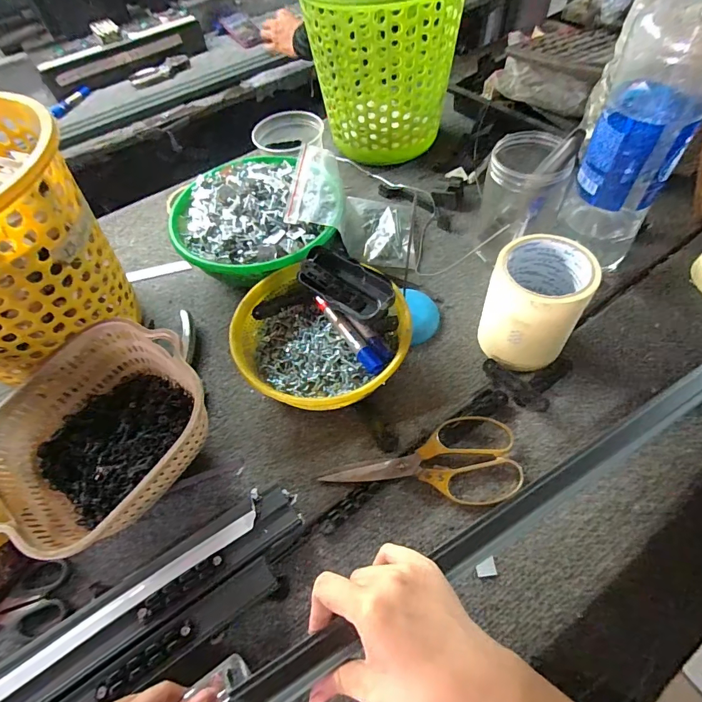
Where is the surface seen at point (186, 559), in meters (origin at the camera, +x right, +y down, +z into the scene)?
(-0.145, 0.184, 0.369)

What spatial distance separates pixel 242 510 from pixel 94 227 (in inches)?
12.76

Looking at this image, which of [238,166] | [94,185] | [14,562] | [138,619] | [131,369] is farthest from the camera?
[94,185]

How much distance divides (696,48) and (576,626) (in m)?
0.480

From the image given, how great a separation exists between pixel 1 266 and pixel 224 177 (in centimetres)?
29.7

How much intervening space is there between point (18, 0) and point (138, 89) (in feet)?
1.247

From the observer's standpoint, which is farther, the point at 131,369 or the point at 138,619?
the point at 131,369

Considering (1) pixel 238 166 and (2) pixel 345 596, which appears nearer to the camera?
(2) pixel 345 596

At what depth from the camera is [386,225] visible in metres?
0.599

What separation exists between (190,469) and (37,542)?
131 mm

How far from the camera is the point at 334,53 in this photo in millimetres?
557

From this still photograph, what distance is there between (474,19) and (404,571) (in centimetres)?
181.5

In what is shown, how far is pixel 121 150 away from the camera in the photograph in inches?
40.70

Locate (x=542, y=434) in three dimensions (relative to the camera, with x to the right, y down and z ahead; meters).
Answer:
(0.199, 0.087, 0.435)

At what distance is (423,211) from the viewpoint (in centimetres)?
62.4

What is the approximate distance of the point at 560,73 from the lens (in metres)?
0.661

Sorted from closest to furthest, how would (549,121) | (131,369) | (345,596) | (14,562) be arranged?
(345,596), (14,562), (131,369), (549,121)

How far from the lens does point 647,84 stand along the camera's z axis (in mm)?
357

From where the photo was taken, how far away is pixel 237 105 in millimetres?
1102

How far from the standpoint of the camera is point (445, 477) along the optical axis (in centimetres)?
40.8

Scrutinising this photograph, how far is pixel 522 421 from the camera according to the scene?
44.2 cm

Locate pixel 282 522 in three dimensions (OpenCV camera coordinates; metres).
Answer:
(-0.063, 0.159, 0.388)

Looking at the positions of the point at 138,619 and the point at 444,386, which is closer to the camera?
the point at 138,619
